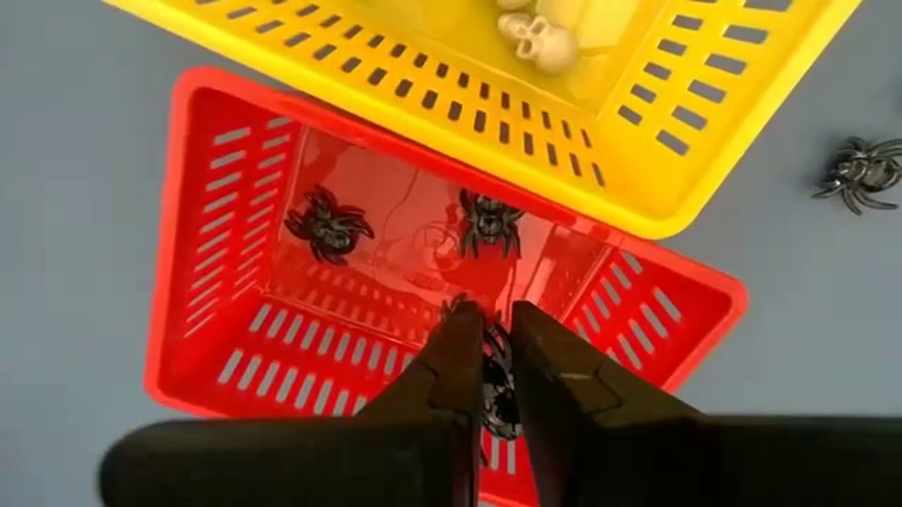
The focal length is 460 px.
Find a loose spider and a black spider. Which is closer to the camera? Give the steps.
Loose spider: pixel (861, 169), depth ≈ 15.8 cm
Black spider: pixel (495, 382), depth ≈ 10.3 cm
Comparison: 10.3 < 15.8
Closer: black spider
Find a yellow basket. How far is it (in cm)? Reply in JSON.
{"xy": [677, 169], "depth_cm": 11.5}
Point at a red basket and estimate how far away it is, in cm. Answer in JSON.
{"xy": [212, 241], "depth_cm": 14.1}
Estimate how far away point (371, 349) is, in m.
0.195
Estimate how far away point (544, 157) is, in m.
0.119
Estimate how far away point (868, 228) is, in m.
0.169
